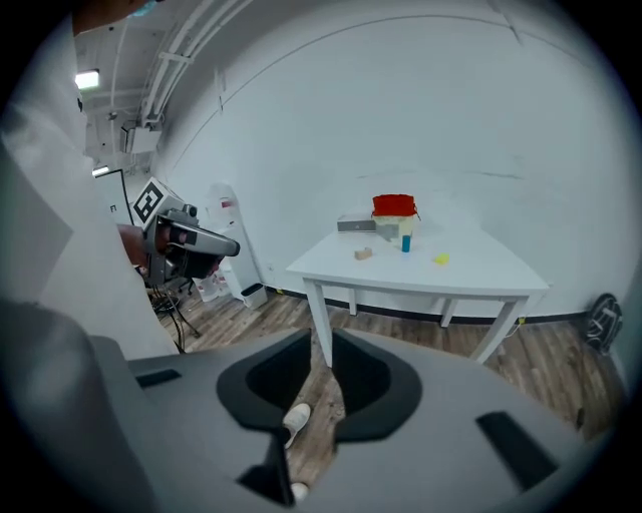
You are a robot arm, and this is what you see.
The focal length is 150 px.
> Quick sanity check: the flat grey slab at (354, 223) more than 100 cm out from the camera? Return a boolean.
false
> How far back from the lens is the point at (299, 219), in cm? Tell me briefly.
111.8 cm or so.
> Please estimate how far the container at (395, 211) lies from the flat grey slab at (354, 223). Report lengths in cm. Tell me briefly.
~26.7 cm
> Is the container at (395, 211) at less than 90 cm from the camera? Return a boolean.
true
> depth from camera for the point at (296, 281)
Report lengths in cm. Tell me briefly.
Depth: 142.1 cm.
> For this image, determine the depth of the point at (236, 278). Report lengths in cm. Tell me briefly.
About 139.4 cm from the camera.
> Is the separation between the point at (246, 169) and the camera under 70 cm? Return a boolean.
false
